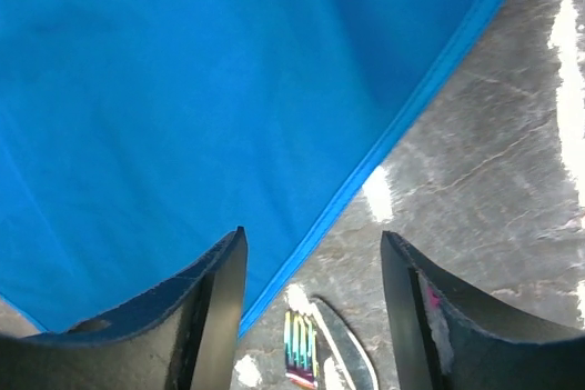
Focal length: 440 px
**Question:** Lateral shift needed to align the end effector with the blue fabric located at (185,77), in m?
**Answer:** 0.066 meters to the left

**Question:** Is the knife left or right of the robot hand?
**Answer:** Right

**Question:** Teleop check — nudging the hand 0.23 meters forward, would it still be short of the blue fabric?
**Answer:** No

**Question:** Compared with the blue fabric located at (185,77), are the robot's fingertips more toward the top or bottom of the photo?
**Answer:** Bottom

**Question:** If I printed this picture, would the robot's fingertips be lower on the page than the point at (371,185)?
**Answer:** Yes

